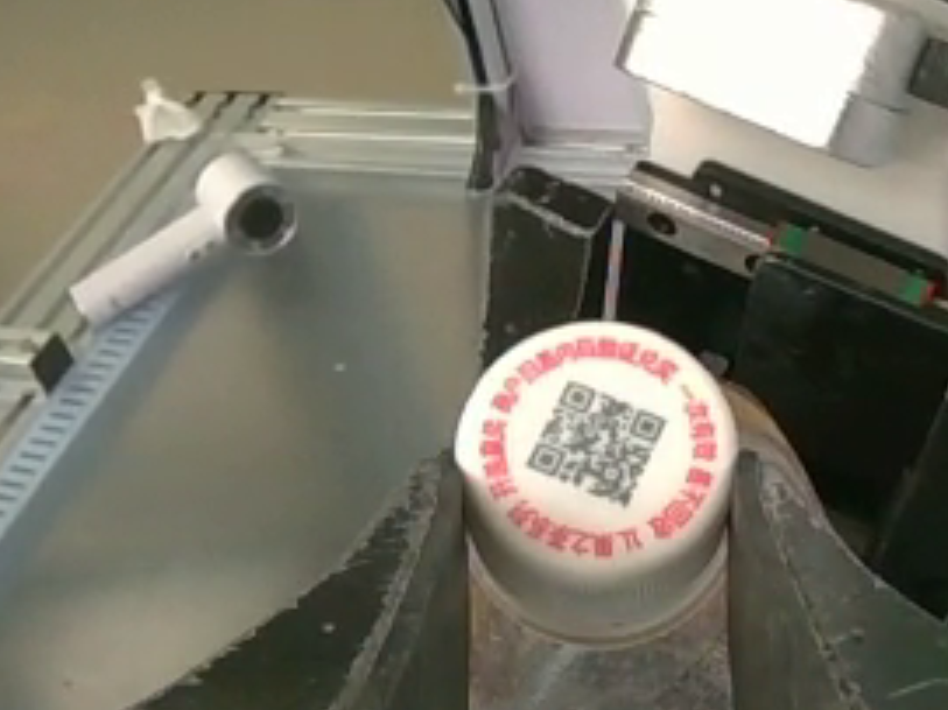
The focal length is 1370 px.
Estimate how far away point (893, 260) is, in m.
0.256
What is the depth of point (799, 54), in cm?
21.0
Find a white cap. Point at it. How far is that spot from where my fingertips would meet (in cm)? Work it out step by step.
Where the fingertips would meet: pixel (609, 479), depth ≈ 14.9 cm
White cap: pixel (592, 435), depth ≈ 14.6 cm
Forward = object depth − fingertip depth = 14.6 − 14.9 = -0.3 cm
Right of the fingertips ≈ -0.2 cm
Down from the fingertips ≈ -0.5 cm
Distance = √(forward² + right² + down²) = √((-0.3)² + (-0.2)² + (-0.5)²) = 0.6 cm
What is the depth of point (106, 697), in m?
0.674
